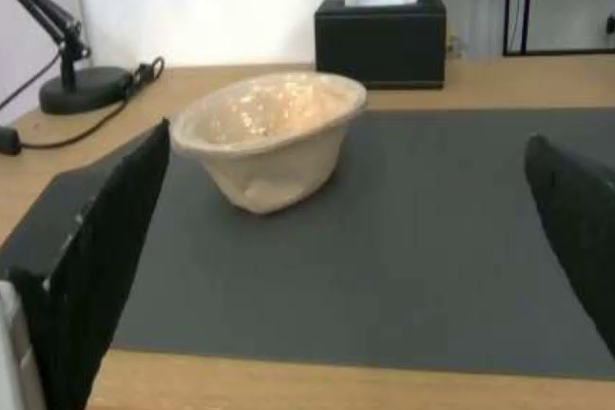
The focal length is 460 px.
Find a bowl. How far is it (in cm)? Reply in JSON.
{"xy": [290, 155], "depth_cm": 42.2}
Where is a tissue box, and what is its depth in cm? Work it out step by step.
Pixel: (392, 48)
Edges: (316, 42), (445, 42)
Span in pixels = 445 - 316 = 129 px
Real span ≈ 19.7 cm
Depth = focal length · real span / span in pixels = 460 · 19.7 / 129 = 70.2 cm
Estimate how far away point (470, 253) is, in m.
0.395
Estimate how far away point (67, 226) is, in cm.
8.9
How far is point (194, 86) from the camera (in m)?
0.821
